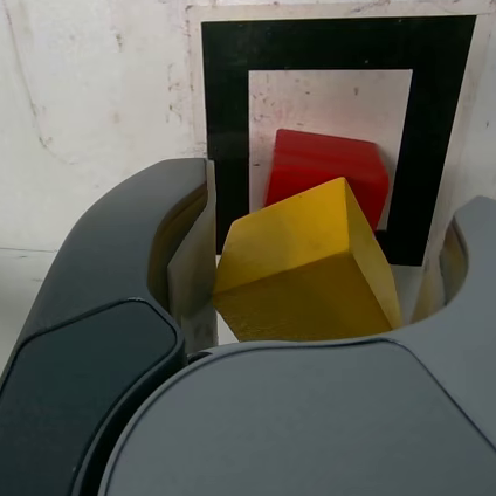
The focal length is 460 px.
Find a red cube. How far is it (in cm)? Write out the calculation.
Position in the image: (328, 169)
Endpoints: (272, 166), (388, 189)
Size in pixels = √((388 − 272)² + (189 − 166)²) = 118 px
Real size ≈ 4.0 cm
Depth = focal length × real size ÷ size in pixels = 460 × 4.0 ÷ 118 = 15.6 cm
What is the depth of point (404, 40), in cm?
16.2
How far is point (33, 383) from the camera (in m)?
0.066
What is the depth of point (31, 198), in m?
0.227
